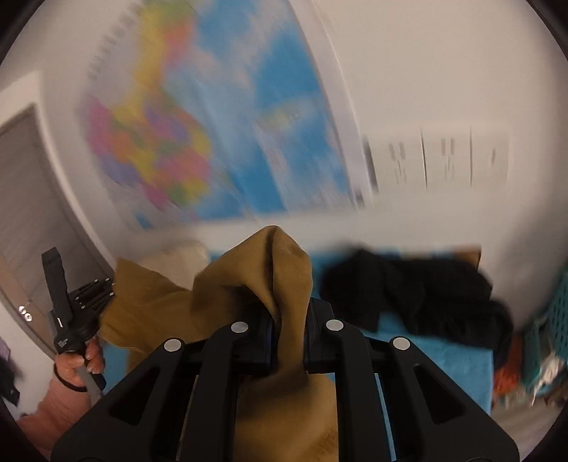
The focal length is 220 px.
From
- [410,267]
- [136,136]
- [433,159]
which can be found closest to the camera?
[433,159]

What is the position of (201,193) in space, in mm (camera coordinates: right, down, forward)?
(-200, -90, 505)

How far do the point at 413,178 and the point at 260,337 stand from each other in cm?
34.4

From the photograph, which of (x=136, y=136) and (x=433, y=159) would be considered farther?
(x=136, y=136)

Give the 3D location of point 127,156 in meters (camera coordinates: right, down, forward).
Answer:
(-0.479, -0.230, 0.525)

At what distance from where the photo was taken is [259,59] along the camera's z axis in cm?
27.9

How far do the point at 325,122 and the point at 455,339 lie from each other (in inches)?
15.74

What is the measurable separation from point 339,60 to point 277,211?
315 millimetres

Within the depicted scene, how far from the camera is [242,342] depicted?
0.071m

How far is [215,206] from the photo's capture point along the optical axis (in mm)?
513

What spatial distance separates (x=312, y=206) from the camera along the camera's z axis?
1.376 feet

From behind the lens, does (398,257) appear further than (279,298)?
Yes

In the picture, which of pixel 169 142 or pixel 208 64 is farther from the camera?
pixel 169 142

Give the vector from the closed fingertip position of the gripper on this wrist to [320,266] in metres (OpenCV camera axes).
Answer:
(0.080, 0.042, 0.344)

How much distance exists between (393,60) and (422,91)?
2.39 inches

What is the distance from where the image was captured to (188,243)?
621 millimetres

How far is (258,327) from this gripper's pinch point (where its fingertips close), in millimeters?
52

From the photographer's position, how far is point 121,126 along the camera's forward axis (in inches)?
18.40

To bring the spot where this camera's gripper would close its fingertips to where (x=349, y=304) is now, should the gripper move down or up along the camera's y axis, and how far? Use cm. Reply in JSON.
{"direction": "down", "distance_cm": 9.1}

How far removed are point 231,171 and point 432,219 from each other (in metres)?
0.405

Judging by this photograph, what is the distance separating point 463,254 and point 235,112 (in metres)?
0.527

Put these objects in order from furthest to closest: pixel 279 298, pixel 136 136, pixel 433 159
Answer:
pixel 136 136 > pixel 433 159 > pixel 279 298

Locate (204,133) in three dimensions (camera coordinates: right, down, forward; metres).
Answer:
(-0.162, -0.200, 0.400)

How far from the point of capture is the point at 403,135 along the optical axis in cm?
27.6

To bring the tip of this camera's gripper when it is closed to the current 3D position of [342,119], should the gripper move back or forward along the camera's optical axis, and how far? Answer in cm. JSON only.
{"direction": "forward", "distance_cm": 17.2}

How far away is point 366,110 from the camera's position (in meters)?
0.278

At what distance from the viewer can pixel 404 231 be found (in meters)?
0.375
